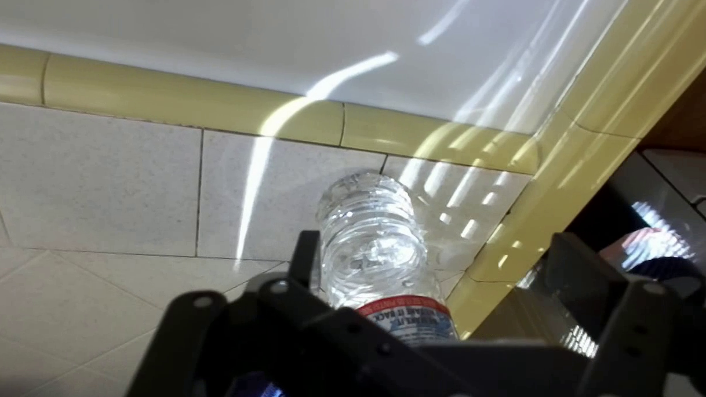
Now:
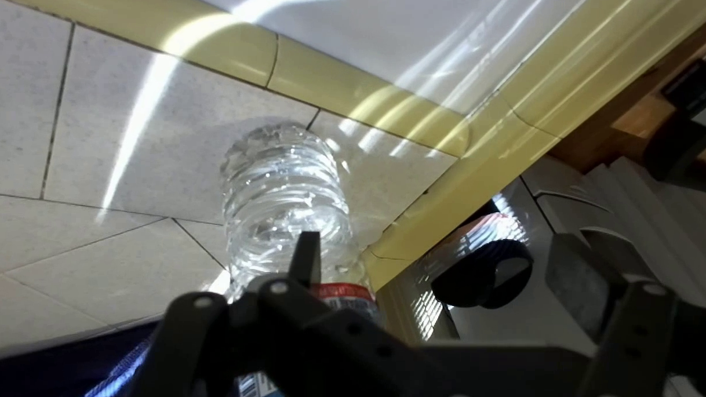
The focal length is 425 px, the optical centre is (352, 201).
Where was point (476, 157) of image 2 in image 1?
[550, 172]
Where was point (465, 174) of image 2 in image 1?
[543, 190]
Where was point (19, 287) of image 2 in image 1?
hidden
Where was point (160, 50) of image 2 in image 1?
[259, 134]
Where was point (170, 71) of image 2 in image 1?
[268, 148]
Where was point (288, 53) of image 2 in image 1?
[354, 116]
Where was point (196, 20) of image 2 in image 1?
[281, 107]
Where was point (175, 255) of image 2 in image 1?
hidden
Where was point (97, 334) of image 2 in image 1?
hidden
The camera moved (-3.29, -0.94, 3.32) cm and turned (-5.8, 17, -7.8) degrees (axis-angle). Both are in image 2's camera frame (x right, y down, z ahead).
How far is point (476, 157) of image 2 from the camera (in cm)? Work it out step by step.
Same point in image 1: (550, 172)
Lens distortion: small
Without the rotation = (550, 172) rotated by (5.8, -17, 7.8) degrees = (418, 150)
Disparity in x = 418 - 476 = -58 px
Pixels from centre = 418 - 352 = 66 px
Depth = (focal length * move right - pixels from centre * move ahead) / disparity = (425 * (-3.29) - 66 * 3.32) / (-58) = (-1398.25 - 219.12) / (-58) = -1617.37 / (-58) = 27.9 cm
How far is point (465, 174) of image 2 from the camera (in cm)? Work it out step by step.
Same point in image 1: (543, 190)
Lens distortion: small
Without the rotation = (543, 190) rotated by (5.8, -17, 7.8) degrees = (409, 165)
Disparity in x = 409 - 465 = -56 px
Pixels from centre = 409 - 352 = 57 px
Depth = (focal length * move right - pixels from centre * move ahead) / disparity = (425 * (-3.29) - 57 * 3.32) / (-56) = (-1398.25 - 189.24) / (-56) = -1587.49 / (-56) = 28.3 cm
